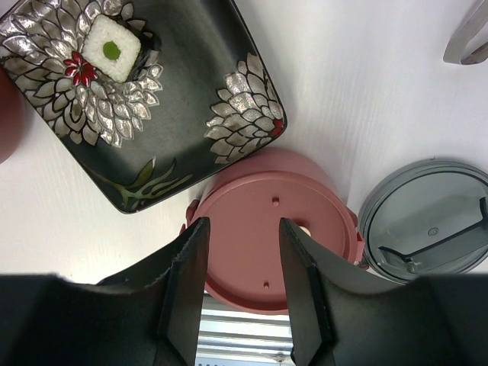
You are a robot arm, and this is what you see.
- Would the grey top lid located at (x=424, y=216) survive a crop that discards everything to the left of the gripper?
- Yes.
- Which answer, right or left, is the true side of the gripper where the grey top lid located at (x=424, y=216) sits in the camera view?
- Right.
